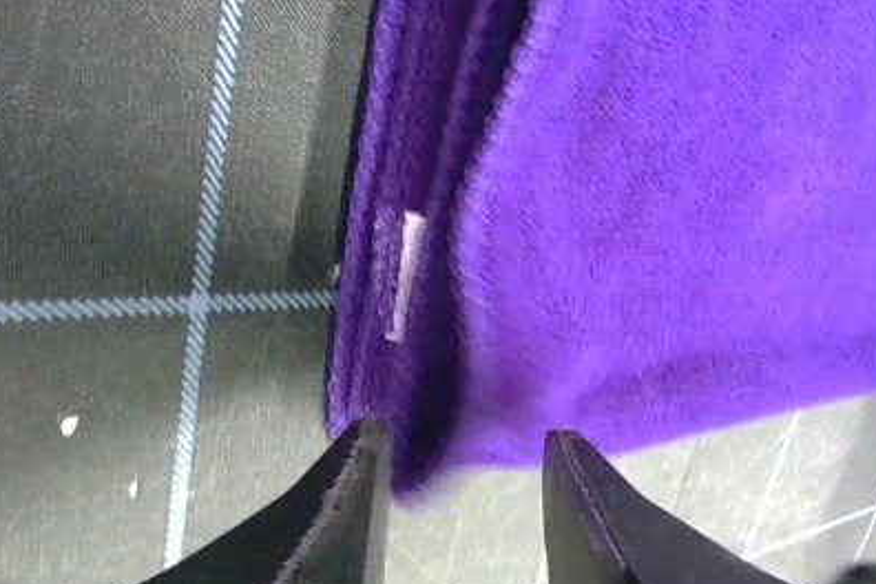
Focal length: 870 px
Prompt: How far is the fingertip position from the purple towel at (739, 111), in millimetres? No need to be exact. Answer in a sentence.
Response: Right now, the purple towel at (739, 111) is 98 mm from the gripper tips.

